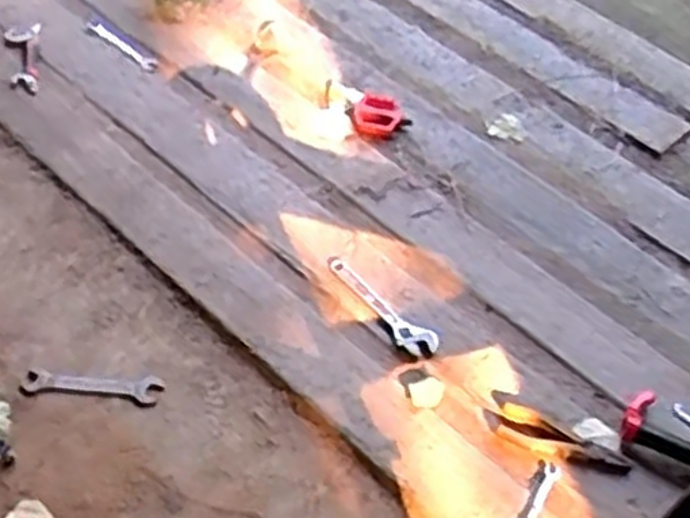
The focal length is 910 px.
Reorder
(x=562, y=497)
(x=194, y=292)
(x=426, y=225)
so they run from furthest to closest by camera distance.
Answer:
(x=426, y=225) > (x=194, y=292) > (x=562, y=497)

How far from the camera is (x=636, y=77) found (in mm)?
1617

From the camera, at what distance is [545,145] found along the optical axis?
1492 mm

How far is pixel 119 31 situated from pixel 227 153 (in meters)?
0.337

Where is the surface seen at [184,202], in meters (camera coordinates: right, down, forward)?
(-0.242, -0.086, 1.370)

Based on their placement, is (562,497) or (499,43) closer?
(562,497)

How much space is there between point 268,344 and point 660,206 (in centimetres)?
64.7

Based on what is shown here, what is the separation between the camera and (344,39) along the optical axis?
1642mm

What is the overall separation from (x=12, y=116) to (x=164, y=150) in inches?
9.57

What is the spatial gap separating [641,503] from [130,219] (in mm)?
790

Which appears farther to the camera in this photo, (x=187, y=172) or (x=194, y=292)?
(x=187, y=172)

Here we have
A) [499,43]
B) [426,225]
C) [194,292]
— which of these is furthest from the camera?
[499,43]

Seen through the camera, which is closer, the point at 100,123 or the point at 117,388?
the point at 117,388

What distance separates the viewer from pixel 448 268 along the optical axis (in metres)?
1.316

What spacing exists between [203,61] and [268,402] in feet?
2.229

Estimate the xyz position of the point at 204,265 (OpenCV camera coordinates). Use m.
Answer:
(-0.200, 0.010, 1.298)

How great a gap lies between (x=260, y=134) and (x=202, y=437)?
539 millimetres

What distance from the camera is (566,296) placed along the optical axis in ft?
4.297

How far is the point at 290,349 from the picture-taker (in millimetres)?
1196

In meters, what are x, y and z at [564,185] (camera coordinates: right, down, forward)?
(0.342, -0.114, 1.439)

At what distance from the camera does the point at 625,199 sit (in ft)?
4.635

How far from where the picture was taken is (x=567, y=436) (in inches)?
44.98

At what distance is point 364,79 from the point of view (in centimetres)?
156.2
